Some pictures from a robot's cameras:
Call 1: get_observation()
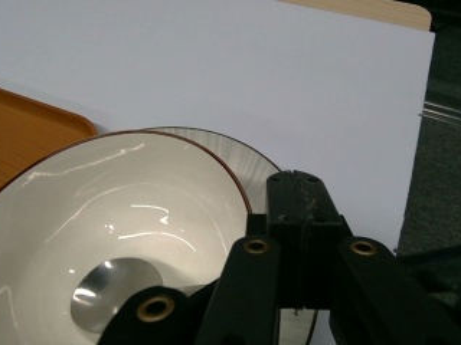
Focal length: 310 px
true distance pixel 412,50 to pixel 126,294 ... 0.32 metres
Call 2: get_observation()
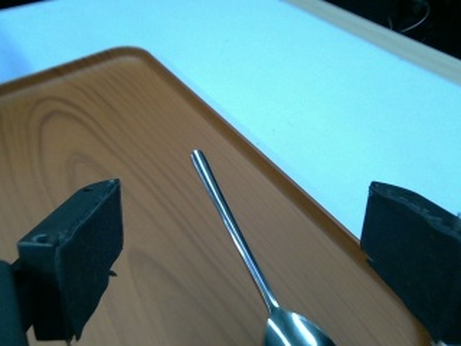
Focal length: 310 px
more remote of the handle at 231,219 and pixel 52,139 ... pixel 52,139
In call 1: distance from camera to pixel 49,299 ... 0.15 metres
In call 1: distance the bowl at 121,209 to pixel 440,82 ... 1.54 metres
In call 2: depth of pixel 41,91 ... 0.31 metres
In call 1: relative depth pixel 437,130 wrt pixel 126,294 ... 0.98 metres
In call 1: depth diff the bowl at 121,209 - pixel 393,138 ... -0.07 metres
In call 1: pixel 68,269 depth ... 0.16 metres
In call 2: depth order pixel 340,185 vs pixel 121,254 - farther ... pixel 340,185
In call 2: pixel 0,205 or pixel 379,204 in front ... pixel 379,204
